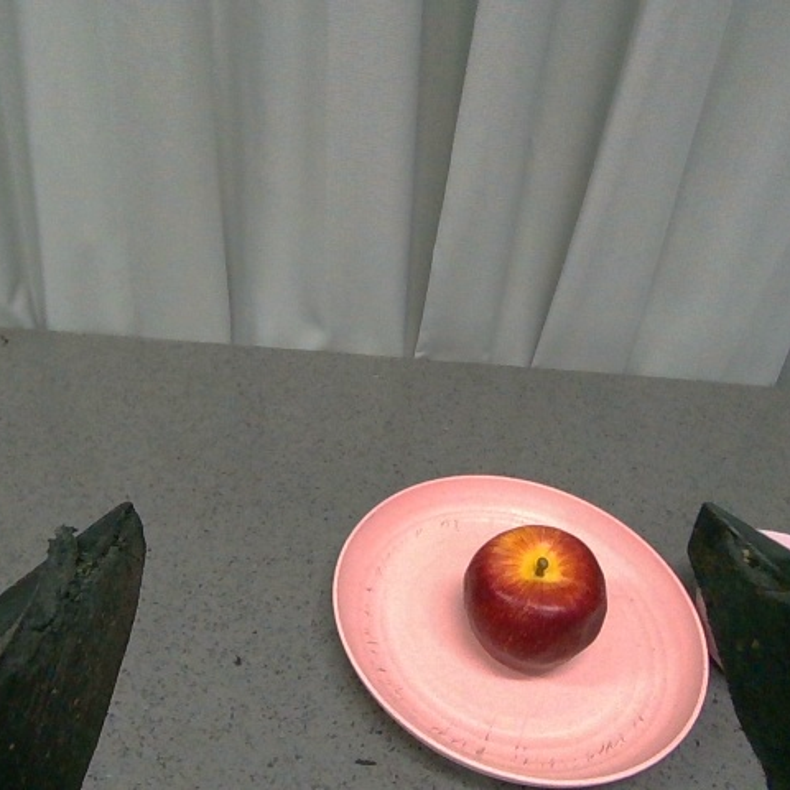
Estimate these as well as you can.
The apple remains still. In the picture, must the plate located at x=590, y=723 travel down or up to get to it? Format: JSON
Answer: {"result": "up"}
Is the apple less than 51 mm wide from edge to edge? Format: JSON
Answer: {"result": false}
